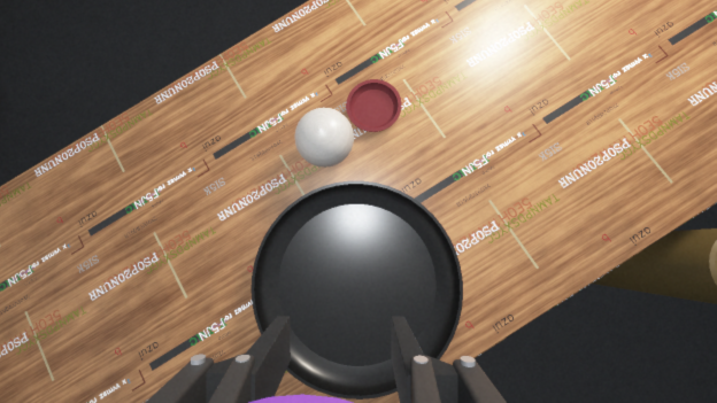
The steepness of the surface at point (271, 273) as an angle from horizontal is 31°.
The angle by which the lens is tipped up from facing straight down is 8°.
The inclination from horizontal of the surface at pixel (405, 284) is 0°.
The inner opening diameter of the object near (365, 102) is 6.2 centimetres.
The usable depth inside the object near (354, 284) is 2.6 centimetres.
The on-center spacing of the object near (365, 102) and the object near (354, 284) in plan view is 22.4 centimetres.
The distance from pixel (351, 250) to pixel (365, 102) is 19.4 centimetres.
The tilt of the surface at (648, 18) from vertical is 90°.
